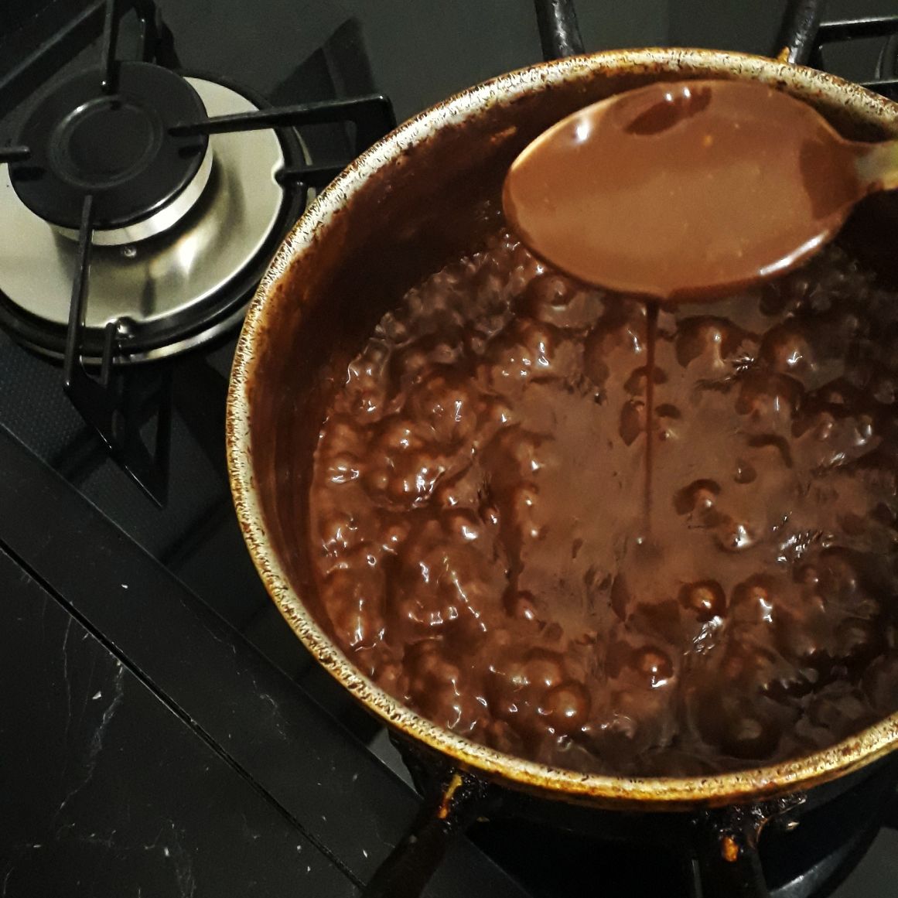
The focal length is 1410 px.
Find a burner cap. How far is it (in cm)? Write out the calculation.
Location: (110, 146)
Opposite edges: (16, 191), (201, 104)
Span in pixels = √((201 − 16)² + (191 − 104)²) = 204 px
True span ≈ 6.4 cm
Distance = focal length × true span ÷ span in pixels = 1410 × 6.4 ÷ 204 = 44.2 cm
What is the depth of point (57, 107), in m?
0.456
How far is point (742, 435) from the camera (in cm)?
41.4
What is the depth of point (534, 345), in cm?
43.3
